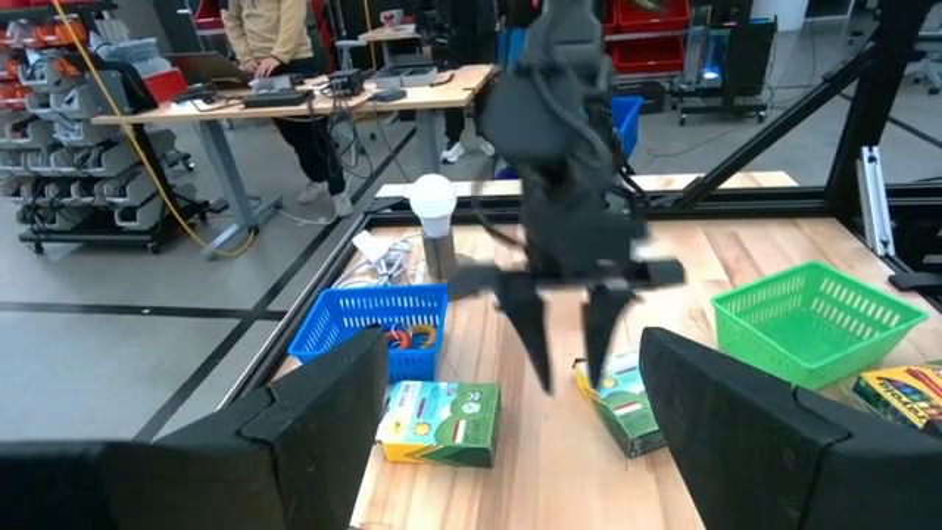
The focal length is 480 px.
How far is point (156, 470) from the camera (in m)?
0.04
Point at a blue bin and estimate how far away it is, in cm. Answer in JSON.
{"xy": [348, 309], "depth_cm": 56.8}
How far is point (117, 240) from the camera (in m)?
2.60
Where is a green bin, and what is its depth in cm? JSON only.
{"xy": [810, 324], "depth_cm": 51.1}
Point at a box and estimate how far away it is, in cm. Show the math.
Location: (443, 414)
Endpoints: (436, 463), (440, 383)
Size in the image = sqrt((440 - 436)**2 + (463 - 383)**2) = 80 px
Real size ~ 7.2 cm
Distance from the camera = focal length * real size / size in the image = 480 * 7.2 / 80 = 43.2 cm
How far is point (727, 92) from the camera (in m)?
3.54
